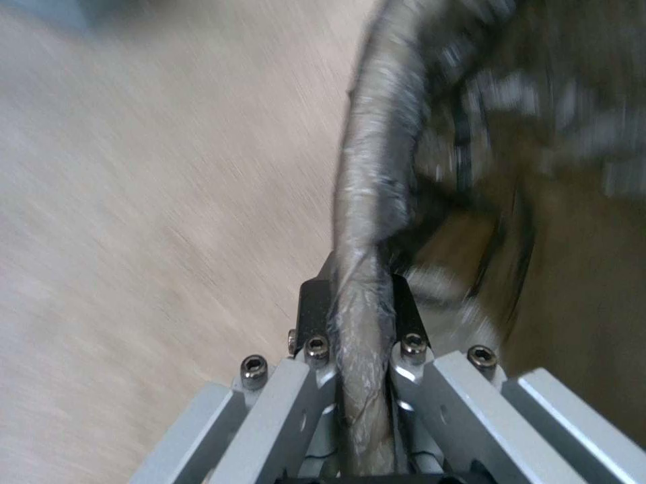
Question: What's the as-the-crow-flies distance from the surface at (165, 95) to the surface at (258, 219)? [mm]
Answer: 203mm

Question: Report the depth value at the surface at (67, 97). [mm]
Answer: 432mm

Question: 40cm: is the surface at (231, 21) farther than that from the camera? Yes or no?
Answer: yes

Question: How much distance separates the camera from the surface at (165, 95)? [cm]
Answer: 44.9cm

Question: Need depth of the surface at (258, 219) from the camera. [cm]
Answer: 38.8cm

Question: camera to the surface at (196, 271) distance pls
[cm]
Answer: 35.6cm

